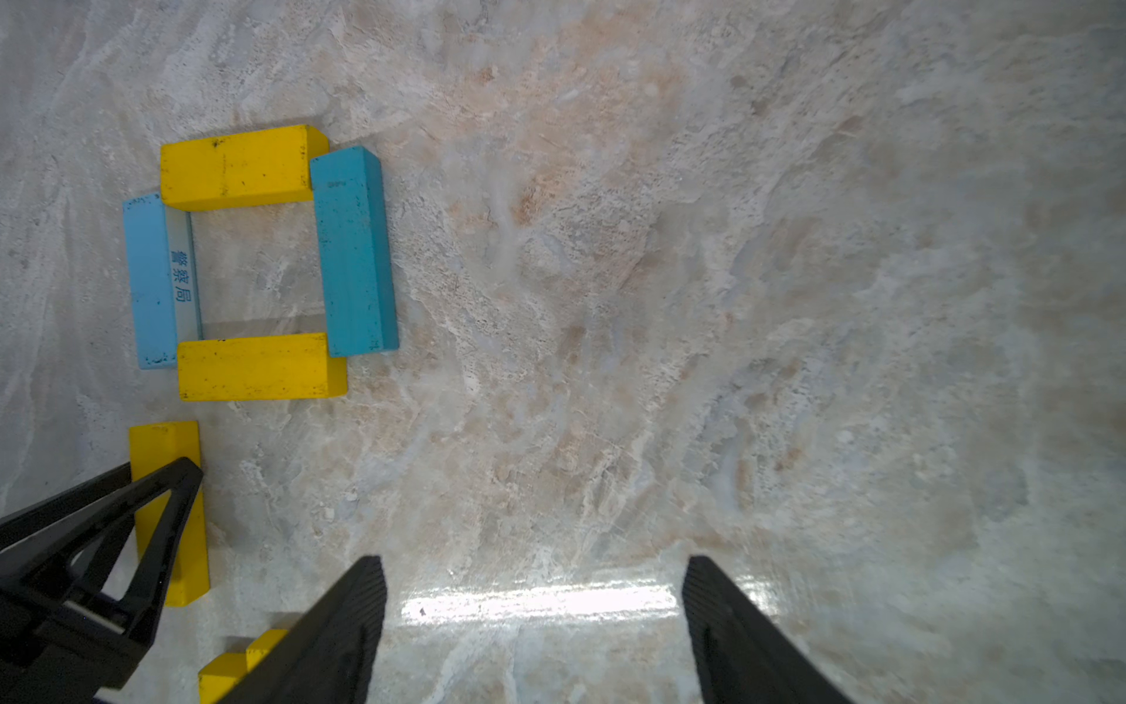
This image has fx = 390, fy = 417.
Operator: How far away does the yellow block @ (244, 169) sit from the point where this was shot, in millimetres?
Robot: 197 millimetres
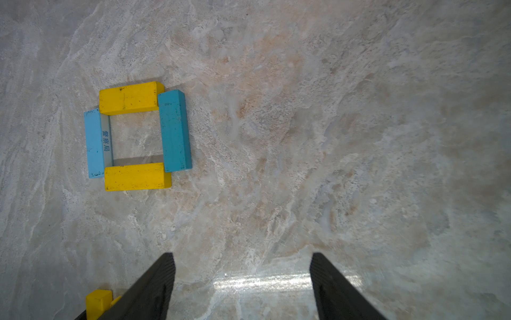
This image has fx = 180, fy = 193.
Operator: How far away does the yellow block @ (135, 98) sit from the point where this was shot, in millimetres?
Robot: 227 millimetres
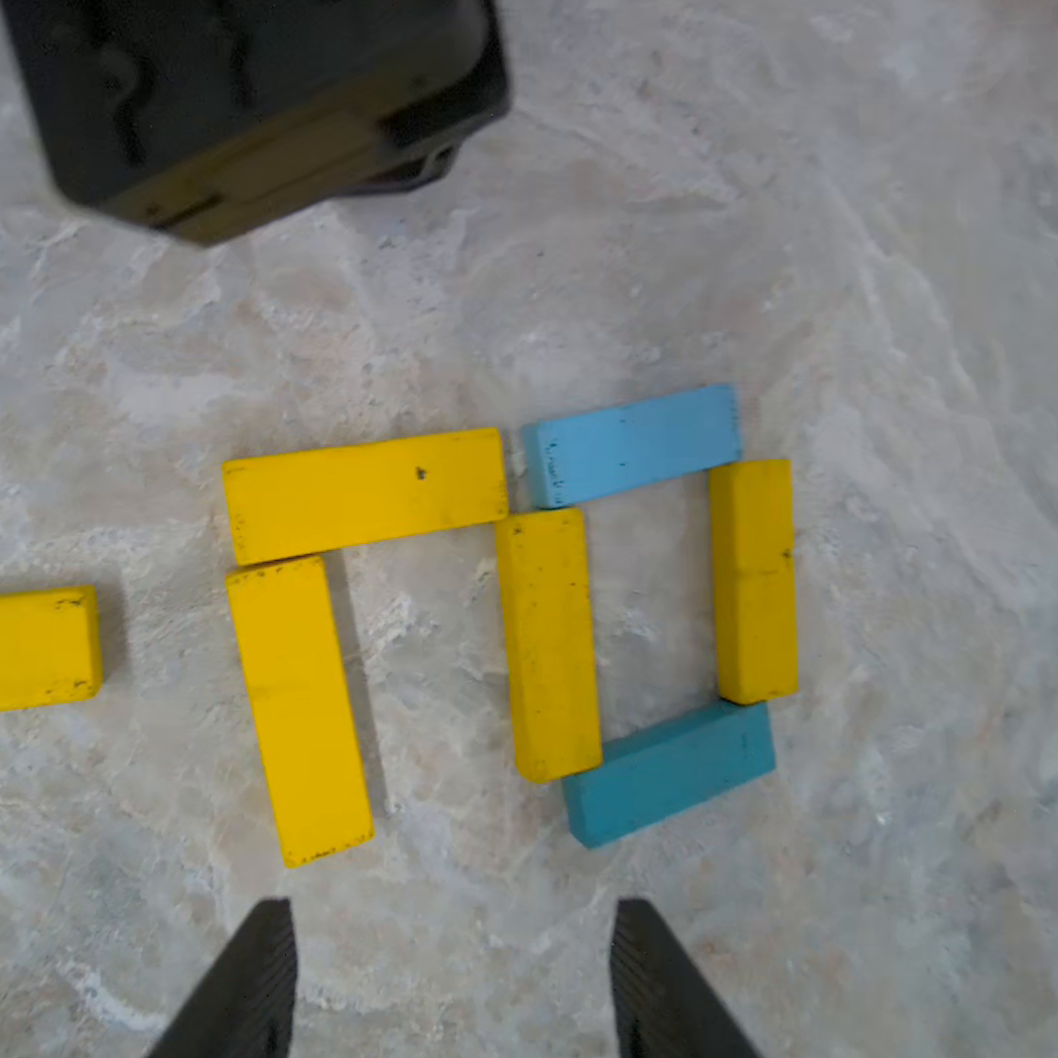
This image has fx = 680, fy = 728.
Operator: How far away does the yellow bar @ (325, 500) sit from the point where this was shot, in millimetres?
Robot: 215 millimetres
